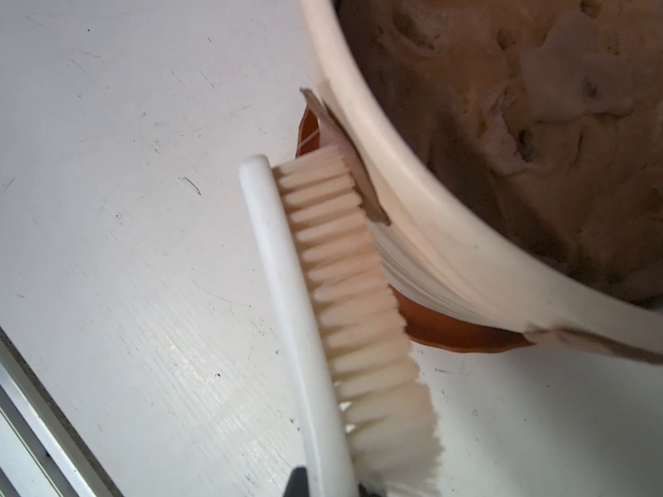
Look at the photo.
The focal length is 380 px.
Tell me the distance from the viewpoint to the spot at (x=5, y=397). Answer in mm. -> The camera is 249mm from the spot at (x=5, y=397).
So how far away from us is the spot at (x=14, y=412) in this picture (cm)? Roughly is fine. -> I'd say 25cm.
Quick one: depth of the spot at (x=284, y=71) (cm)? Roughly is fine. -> Looks like 28cm.
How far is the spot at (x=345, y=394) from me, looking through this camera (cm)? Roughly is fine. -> Depth: 9cm.
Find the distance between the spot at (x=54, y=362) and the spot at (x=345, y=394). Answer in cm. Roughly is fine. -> Best guess: 26cm.
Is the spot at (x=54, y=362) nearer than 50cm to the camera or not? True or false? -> True.
